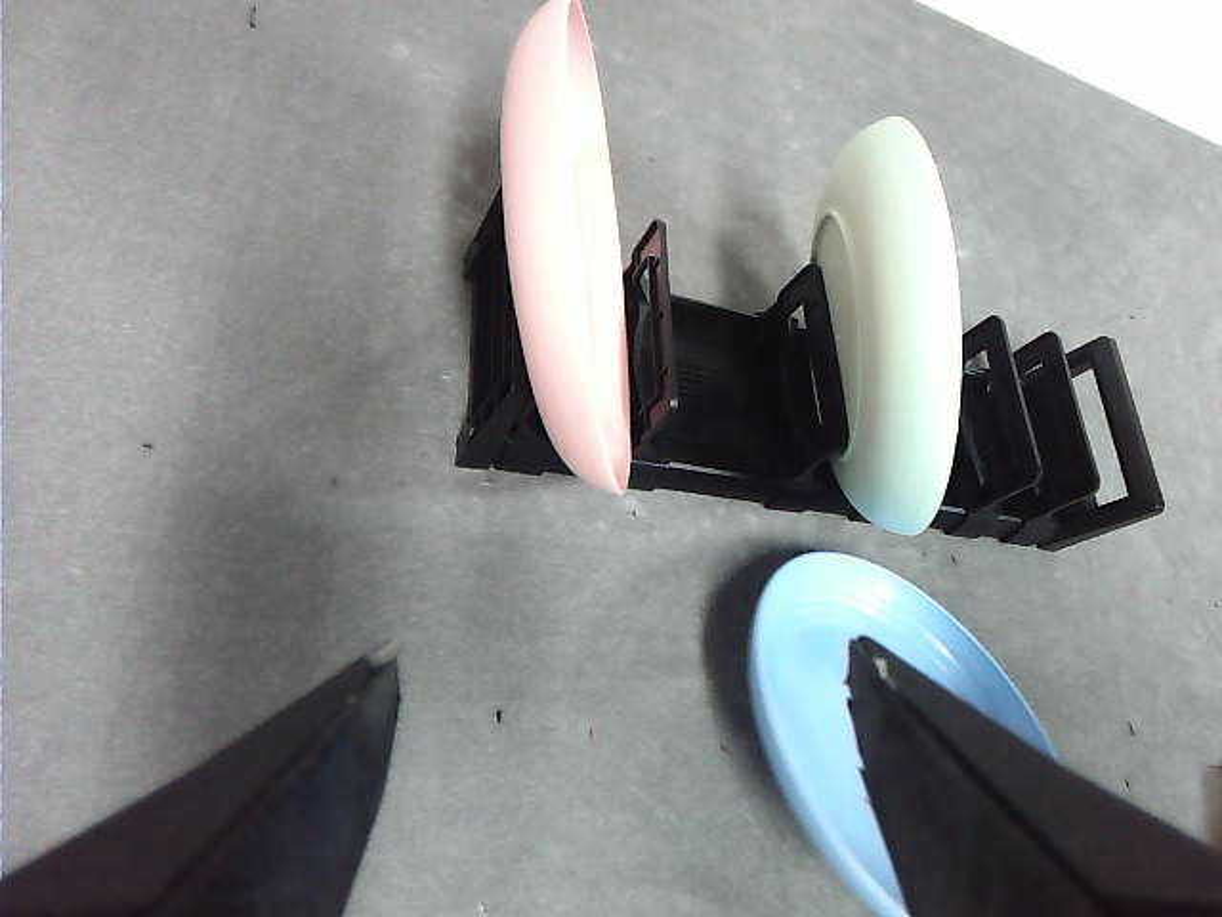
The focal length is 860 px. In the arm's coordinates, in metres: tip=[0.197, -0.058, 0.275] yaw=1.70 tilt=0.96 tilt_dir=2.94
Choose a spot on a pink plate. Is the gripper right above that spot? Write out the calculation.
Pink plate: at (562, 228)
Going straight down, the gripper lands at: (343, 853)
Offset right in the picture ≈ 0.016 m
Offset up in the picture ≈ 0.168 m
Picture right, in the arm's axes = (cos(yaw), sin(yaw)) = (cos(1.70), sin(1.70)) = (-0.129, 0.992)
Picture up, in the arm's axes = (-sin(yaw), cos(yaw)) = (-0.992, -0.129)
Move = offset right × picture right + offset up × picture up = 0.016 × (-0.129, 0.992) + 0.168 × (-0.992, -0.129) = (-0.169, -0.006) m
New position = tip + move = (0.197, -0.058) + (-0.169, -0.006) = (0.028, -0.064) m
Length of the move = √((-0.169)² + (-0.006)²) = 0.169 m
Lined up (within 0.02 m)? 0.169 ≥ 0.02, so no
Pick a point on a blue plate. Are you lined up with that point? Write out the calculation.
Blue plate: at (825, 600)
Going straight down, the gripper lands at: (343, 853)
Offset right in the picture ≈ 0.221 m
Offset up in the picture ≈ 0.125 m
Picture right, in the arm's axes = (cos(yaw), sin(yaw)) = (cos(1.70), sin(1.70)) = (-0.129, 0.992)
Picture up, in the arm's axes = (-sin(yaw), cos(yaw)) = (-0.992, -0.129)
Move = offset right × picture right + offset up × picture up = 0.221 × (-0.129, 0.992) + 0.125 × (-0.992, -0.129) = (-0.153, 0.203) m
New position = tip + move = (0.197, -0.058) + (-0.153, 0.203) = (0.044, 0.145) m
Length of the move = √((-0.153)² + 0.203²) = 0.254 m
Lined up (within 0.02 m)? 0.254 ≥ 0.02, so no
